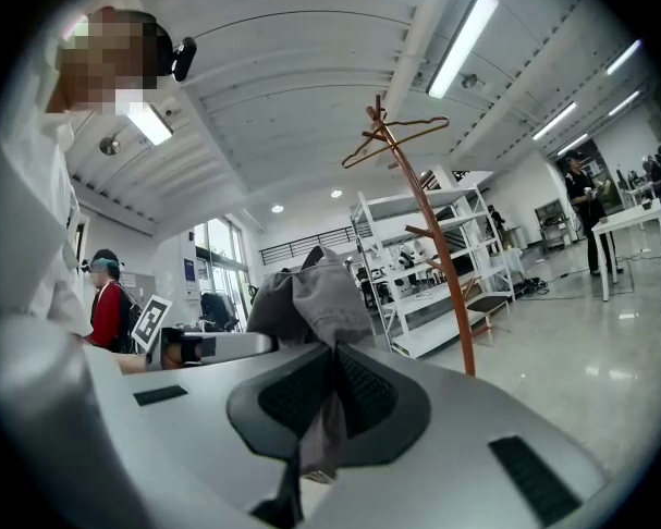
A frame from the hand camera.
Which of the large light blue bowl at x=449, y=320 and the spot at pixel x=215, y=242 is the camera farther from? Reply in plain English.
No large light blue bowl in view, so I can't say.

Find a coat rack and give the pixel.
x=438, y=244

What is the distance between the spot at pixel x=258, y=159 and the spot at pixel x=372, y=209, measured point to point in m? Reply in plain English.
Straight-line distance, the spot at pixel x=258, y=159 to the spot at pixel x=372, y=209: 1.63 m.

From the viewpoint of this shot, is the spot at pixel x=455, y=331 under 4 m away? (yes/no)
yes

